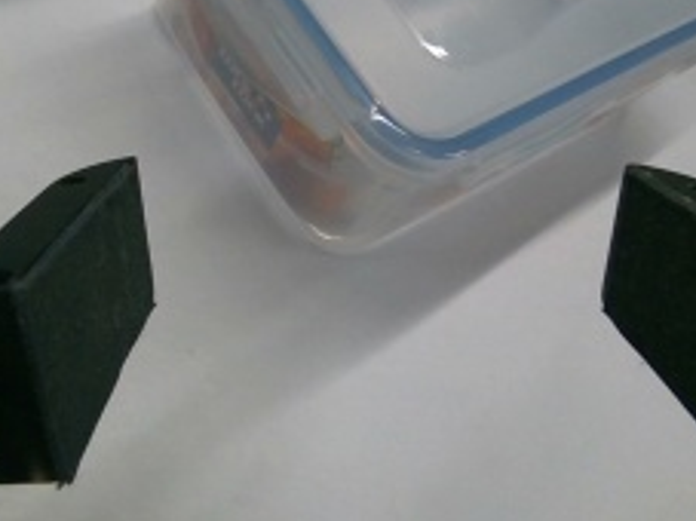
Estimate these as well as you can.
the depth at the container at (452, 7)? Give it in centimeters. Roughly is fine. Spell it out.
Seventeen centimetres.
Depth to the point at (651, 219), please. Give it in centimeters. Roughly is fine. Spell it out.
Ten centimetres.
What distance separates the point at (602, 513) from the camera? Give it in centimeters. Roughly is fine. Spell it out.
Twenty centimetres.
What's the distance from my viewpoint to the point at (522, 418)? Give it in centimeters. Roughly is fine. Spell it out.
Twenty-one centimetres.
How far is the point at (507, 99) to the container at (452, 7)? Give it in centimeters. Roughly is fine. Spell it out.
Three centimetres.
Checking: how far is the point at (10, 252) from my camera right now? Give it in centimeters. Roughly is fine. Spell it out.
Seven centimetres.
